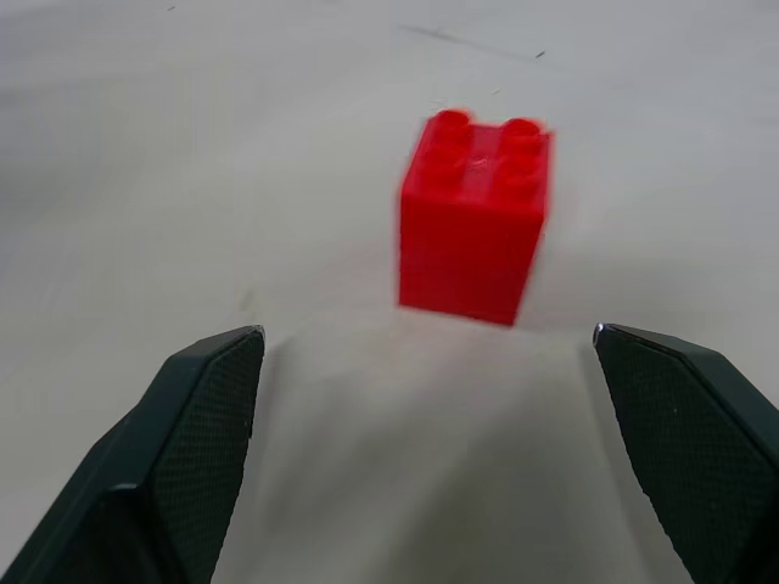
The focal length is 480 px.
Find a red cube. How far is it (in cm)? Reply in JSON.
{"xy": [475, 191], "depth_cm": 9.7}
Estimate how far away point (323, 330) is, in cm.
11.8
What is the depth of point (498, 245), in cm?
10.0
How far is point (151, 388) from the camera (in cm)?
6.7
